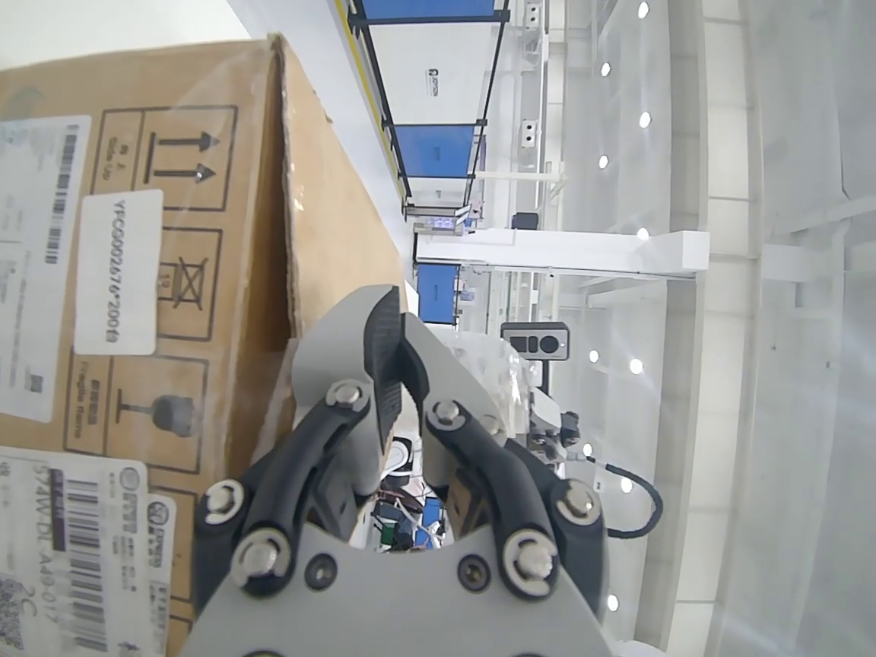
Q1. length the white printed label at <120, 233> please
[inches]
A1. Roughly 2.0 inches

